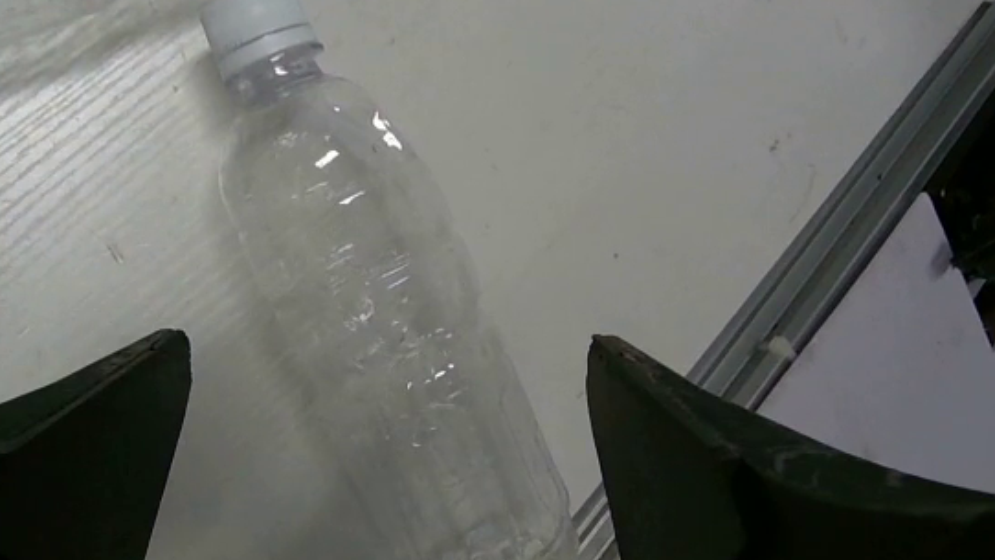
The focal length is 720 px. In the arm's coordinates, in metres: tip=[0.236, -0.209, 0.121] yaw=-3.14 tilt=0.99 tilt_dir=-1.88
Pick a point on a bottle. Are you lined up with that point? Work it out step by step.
Bottle: pixel (421, 410)
Where the gripper would land if lowered vertically: (264, 326)
Gap right in the picture ≈ 0.060 m
Gap up in the picture ≈ -0.033 m
Picture right, in the arm's axes = (cos(yaw), sin(yaw)) = (cos(-3.14), sin(-3.14)) = (-1.000, -0.002)
Picture up, in the arm's axes = (-sin(yaw), cos(yaw)) = (0.002, -1.000)
Move = gap right * picture right + gap up * picture up = 0.060 * (-1.000, -0.002) + (-0.033) * (0.002, -1.000) = (-0.060, 0.033) m
Target = tip + move = (0.236, -0.209) + (-0.060, 0.033) = (0.176, -0.176) m
Length of the move = sqrt((-0.060)^2 + 0.033^2) = 0.068 m
Lined up (within 0.02 m)? 0.068 >= 0.02, so no
